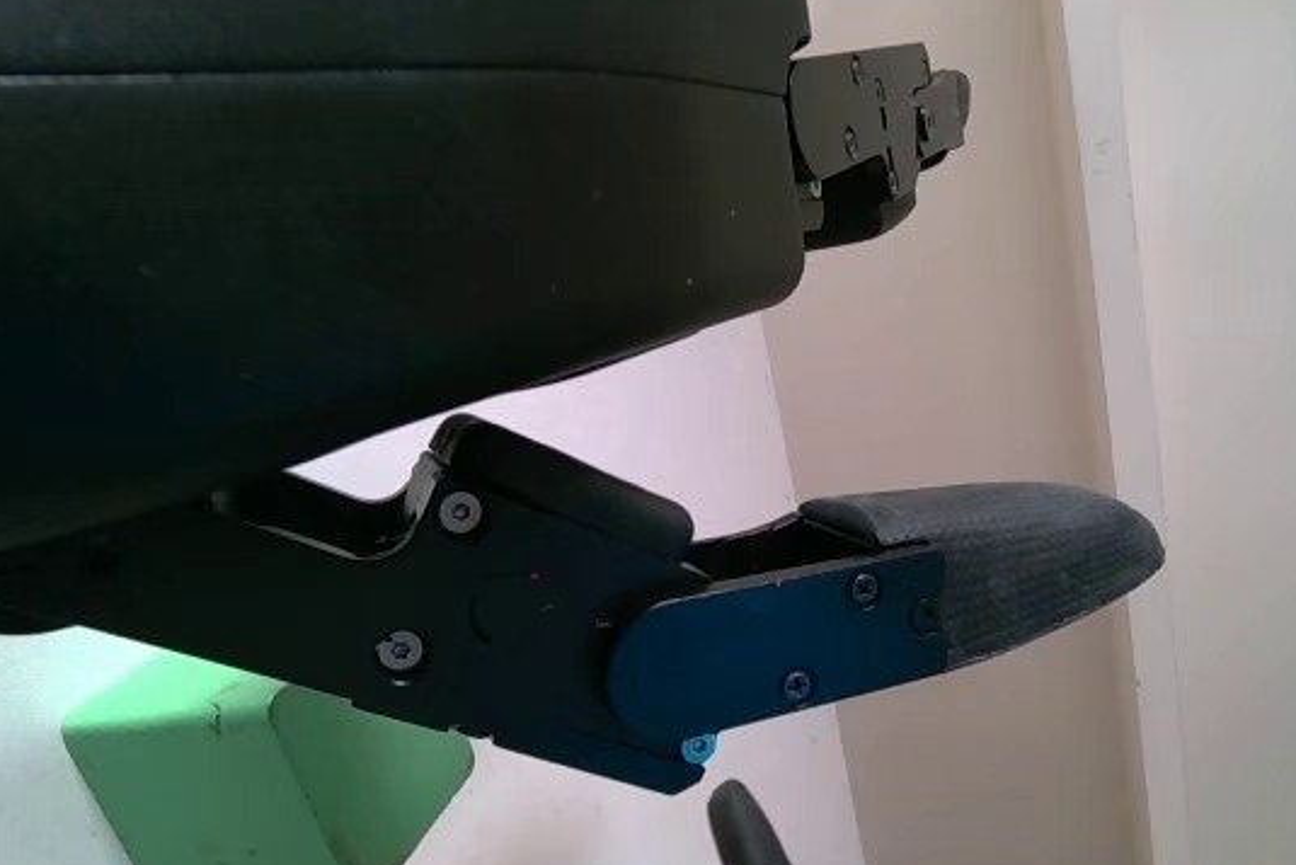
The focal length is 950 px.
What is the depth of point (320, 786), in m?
0.164
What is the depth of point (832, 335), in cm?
62.9
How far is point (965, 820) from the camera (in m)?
0.722
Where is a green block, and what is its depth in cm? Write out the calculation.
Location: (248, 791)
Edges: (70, 755), (414, 847)
Span in the image = √((414 - 70)² + (847 - 755)²) = 356 px
True span ≈ 6.3 cm
Depth = focal length · true span / span in the image = 950 · 6.3 / 356 = 16.8 cm
